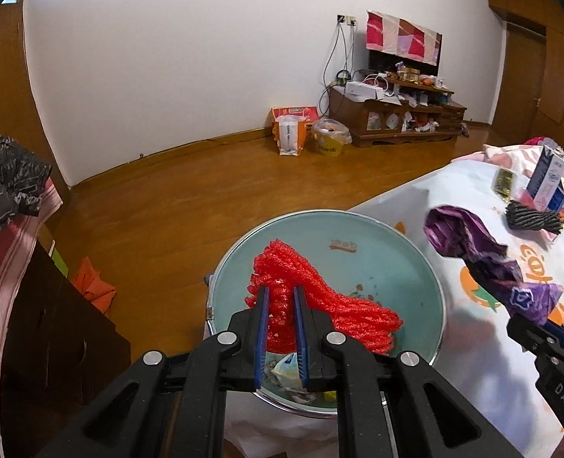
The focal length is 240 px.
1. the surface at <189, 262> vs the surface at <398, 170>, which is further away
The surface at <398, 170>.
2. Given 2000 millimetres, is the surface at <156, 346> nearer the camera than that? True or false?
True.
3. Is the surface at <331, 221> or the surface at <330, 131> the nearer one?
The surface at <331, 221>.
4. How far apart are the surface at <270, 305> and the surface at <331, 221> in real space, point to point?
193 millimetres.
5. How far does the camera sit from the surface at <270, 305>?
114 millimetres.
